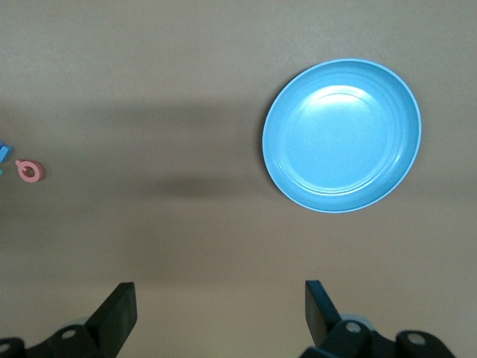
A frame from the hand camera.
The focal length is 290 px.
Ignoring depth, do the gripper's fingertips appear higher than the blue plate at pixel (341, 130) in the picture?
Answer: no
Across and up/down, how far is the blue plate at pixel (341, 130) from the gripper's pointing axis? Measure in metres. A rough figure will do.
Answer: right: 0.15 metres, up: 0.10 metres
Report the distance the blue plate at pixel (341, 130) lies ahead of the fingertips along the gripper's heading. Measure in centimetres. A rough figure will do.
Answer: approximately 23 centimetres
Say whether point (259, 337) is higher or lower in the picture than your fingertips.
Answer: lower
